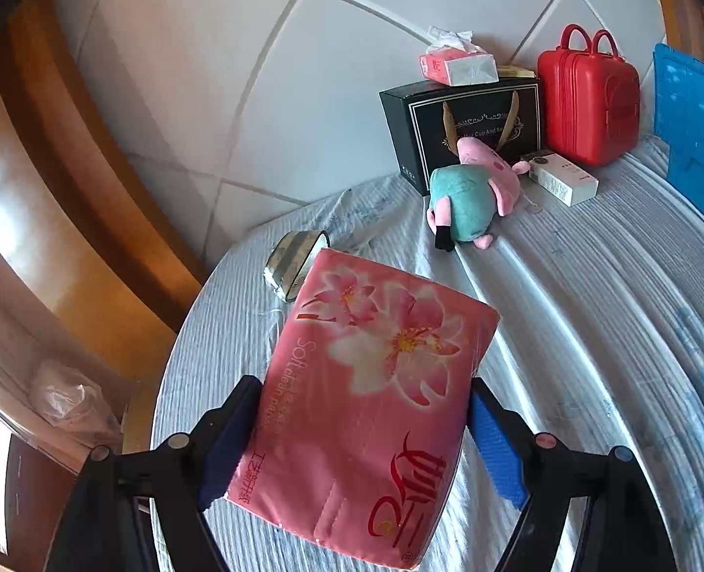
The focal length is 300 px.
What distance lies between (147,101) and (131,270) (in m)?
0.343

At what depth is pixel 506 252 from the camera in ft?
1.175

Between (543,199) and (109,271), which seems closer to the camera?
(543,199)

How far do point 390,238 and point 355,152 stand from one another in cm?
23.1

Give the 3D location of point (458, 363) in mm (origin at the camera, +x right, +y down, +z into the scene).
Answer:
(39, 28, 102)

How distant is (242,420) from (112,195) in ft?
1.795

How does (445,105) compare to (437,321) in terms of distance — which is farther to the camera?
(445,105)

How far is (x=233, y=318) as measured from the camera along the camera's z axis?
0.442 meters

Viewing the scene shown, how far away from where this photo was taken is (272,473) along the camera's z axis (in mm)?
85

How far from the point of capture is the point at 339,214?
540 mm

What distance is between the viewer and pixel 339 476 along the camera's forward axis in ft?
0.276

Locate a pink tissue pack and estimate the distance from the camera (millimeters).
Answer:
(375, 390), 98 millimeters

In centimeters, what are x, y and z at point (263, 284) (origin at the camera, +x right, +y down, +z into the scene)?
(-14.3, -0.3, 47.3)

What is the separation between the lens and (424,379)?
0.099 meters

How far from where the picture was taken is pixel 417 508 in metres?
0.080

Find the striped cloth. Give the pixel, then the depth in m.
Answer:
(581, 360), 0.234 m

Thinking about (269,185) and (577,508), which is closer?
(577,508)

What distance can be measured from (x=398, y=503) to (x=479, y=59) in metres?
0.499

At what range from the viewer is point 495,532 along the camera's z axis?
0.539ft

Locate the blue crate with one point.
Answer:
(703, 140)
